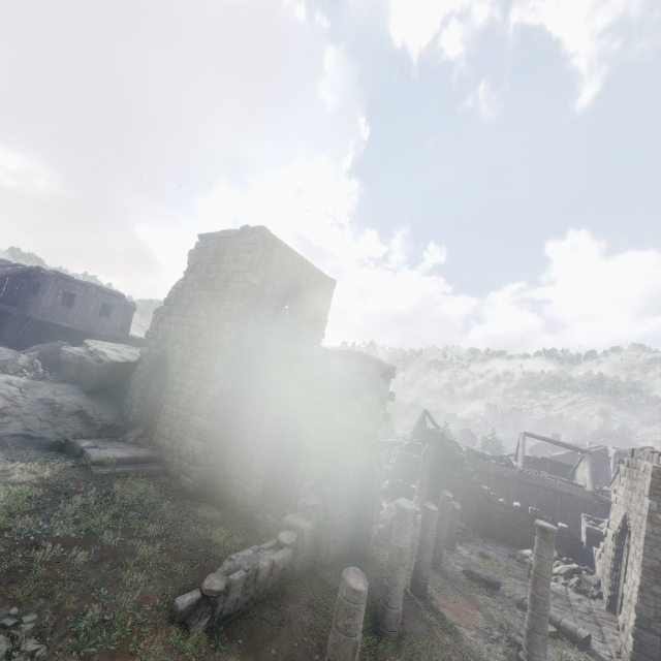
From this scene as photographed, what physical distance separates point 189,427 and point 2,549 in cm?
633

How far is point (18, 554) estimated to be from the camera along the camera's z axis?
654 centimetres

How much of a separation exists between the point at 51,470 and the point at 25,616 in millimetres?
5628

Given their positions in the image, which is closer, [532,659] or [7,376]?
[532,659]

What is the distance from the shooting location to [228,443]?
42.1 ft

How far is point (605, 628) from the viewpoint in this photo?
12688mm

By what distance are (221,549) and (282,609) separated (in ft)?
7.46

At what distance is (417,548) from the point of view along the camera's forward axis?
11719 mm

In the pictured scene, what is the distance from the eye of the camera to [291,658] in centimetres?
691

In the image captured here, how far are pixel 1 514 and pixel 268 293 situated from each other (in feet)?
32.7

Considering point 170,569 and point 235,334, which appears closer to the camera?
point 170,569

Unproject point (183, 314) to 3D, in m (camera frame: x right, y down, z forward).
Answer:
(-6.58, -0.72, 14.78)

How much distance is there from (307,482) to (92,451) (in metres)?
7.71

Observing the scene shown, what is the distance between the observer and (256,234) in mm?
13508

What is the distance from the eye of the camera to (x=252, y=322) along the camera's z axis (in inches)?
533

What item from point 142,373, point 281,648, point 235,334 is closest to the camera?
point 281,648

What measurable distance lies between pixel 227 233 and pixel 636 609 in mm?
20006

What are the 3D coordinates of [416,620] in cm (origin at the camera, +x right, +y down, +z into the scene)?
(255, 858, 979)

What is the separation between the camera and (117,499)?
30.7ft

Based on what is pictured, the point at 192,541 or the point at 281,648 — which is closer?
the point at 281,648

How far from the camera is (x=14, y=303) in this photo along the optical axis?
22.6m

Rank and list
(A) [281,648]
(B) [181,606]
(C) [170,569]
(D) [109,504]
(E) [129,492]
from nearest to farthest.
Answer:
(B) [181,606]
(A) [281,648]
(C) [170,569]
(D) [109,504]
(E) [129,492]

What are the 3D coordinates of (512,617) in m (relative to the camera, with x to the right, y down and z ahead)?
(6.69, 10.51, 12.12)
